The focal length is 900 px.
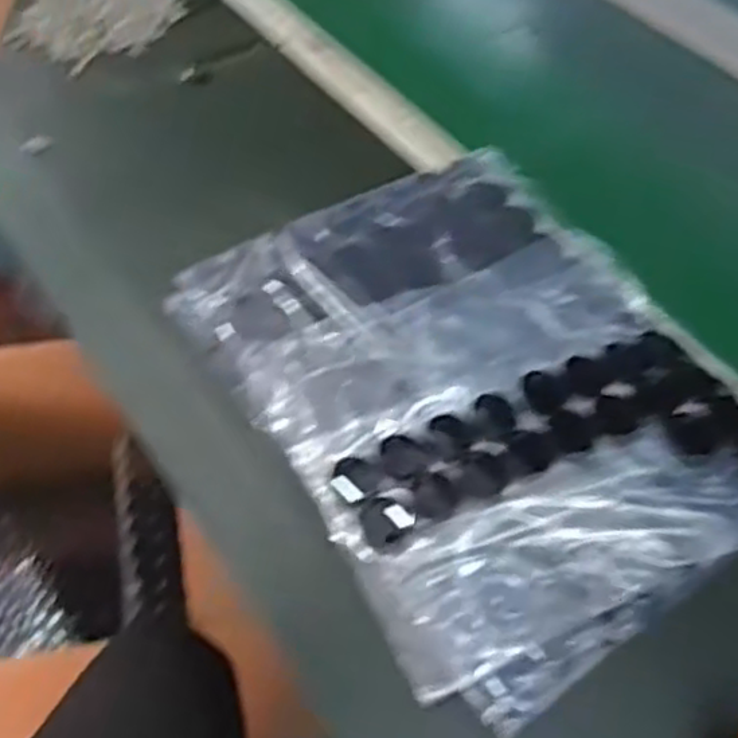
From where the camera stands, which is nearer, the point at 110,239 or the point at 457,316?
the point at 457,316

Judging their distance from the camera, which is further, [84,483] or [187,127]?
[84,483]

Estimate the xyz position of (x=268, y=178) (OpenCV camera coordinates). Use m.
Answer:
(-0.087, -0.164, 0.760)

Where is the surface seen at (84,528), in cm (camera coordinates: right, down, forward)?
(-38.3, 21.1, 120.7)

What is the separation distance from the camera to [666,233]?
121.0 cm

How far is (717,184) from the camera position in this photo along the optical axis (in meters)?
1.16

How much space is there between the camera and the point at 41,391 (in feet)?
3.81

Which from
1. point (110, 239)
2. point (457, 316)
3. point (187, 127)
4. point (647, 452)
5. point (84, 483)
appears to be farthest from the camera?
point (84, 483)

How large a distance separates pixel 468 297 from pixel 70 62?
429 millimetres

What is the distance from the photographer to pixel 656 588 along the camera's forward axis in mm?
504

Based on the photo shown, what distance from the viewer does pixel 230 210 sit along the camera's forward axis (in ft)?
2.43

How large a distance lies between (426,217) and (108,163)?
26.5 cm

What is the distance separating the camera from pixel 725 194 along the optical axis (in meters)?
1.15

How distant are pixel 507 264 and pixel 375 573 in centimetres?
24.7

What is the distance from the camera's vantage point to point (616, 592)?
19.66 inches

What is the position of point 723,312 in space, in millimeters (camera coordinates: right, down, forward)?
(450, -75, 1170)

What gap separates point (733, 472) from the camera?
546 millimetres

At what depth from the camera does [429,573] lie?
50.2cm

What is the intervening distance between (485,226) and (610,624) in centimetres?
30.9

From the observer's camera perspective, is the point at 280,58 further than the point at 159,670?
Yes

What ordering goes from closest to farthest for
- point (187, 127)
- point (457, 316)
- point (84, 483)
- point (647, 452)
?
1. point (647, 452)
2. point (457, 316)
3. point (187, 127)
4. point (84, 483)

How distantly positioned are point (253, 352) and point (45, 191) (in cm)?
23.7

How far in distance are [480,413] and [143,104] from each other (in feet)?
1.38
